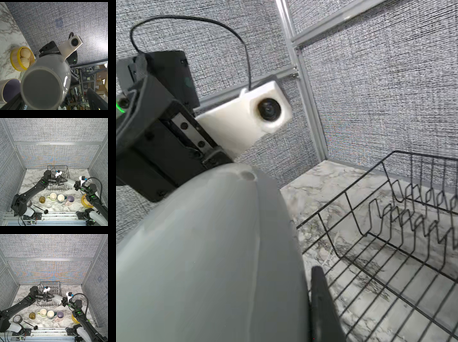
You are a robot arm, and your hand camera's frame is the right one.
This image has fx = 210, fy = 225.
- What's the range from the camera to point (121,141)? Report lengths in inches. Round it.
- 5 in
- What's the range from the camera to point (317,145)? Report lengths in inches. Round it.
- 39 in
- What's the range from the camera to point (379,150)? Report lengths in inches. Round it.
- 28 in
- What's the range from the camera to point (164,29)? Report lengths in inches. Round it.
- 27 in
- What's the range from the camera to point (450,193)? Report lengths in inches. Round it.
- 21 in
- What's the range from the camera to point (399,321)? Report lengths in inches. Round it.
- 14 in
